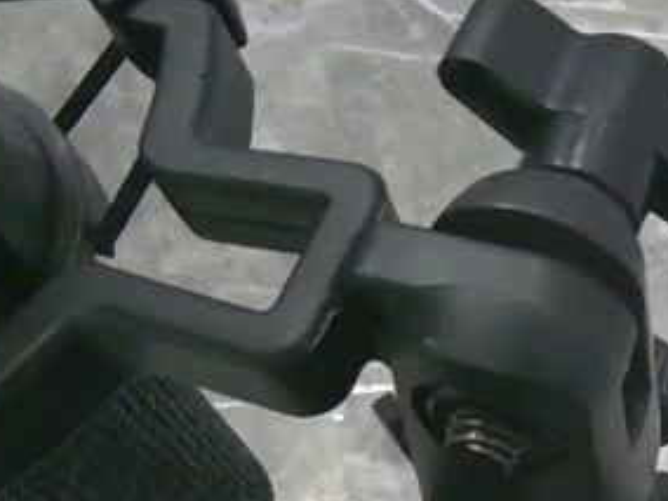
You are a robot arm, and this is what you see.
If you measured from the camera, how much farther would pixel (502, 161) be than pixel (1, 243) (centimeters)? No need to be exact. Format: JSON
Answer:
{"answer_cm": 22}
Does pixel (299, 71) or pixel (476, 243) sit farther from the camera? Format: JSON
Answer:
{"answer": "pixel (299, 71)"}
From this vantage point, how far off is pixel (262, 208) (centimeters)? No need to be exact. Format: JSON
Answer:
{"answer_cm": 11}
